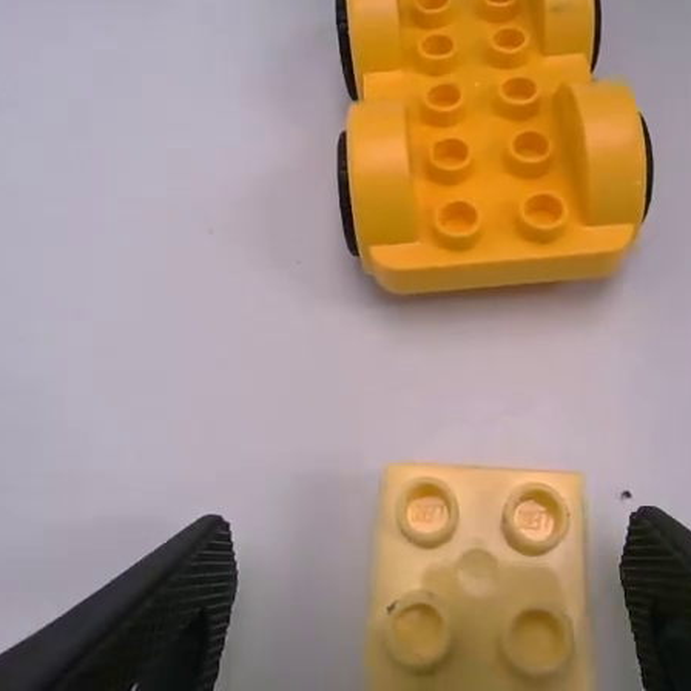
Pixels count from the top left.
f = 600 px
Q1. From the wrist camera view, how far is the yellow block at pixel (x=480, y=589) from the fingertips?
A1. about 0.4 in

